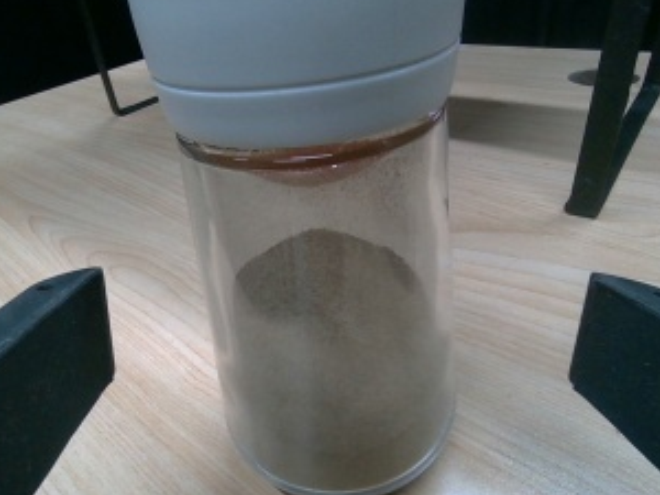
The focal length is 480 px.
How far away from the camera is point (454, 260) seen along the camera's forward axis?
0.660 feet

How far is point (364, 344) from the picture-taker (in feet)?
0.316

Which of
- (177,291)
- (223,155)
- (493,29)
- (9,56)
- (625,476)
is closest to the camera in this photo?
(223,155)

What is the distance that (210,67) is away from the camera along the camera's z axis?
0.069 m

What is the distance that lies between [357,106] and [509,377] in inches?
4.44

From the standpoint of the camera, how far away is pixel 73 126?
38.3 cm

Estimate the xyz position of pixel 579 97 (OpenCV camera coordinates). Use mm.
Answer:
(170, -103, 340)

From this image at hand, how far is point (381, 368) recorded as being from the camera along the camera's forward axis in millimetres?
101

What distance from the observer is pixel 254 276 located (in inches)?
3.57

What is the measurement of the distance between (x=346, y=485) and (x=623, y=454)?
0.242 feet

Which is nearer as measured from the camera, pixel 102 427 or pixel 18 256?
pixel 102 427

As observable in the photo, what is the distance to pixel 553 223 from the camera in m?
0.220

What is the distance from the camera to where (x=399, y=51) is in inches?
2.75

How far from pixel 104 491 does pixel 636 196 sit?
0.249 m

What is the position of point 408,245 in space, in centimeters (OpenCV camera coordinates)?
(1.4, 0.0, 9.1)

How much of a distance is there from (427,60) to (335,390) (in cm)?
6.6

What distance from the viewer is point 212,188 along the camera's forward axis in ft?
0.276

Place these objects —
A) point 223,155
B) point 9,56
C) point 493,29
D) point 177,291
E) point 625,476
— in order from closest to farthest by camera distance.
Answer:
point 223,155, point 625,476, point 177,291, point 9,56, point 493,29

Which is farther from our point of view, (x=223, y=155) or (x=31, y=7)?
(x=31, y=7)

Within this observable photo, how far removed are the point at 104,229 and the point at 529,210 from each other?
211 mm

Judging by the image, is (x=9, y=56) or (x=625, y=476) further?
(x=9, y=56)

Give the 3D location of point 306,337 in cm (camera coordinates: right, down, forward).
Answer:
(-0.5, 1.8, 9.4)

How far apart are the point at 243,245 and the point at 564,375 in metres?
0.115
